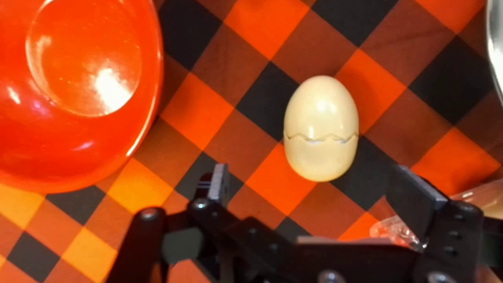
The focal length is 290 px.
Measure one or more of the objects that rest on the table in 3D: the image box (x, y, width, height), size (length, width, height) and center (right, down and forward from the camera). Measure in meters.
1. cream plastic egg: [283, 76, 75, 106]; [0.059, 0.041, 0.039]; [0.042, -0.010, 0.181] m

